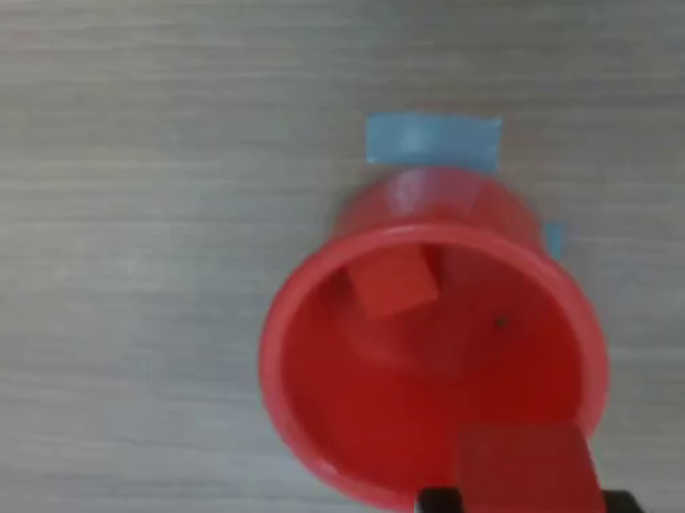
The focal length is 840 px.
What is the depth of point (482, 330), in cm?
30.0
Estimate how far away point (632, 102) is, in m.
0.27
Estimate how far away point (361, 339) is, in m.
0.30
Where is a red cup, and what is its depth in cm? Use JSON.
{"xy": [431, 322], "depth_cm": 30.2}
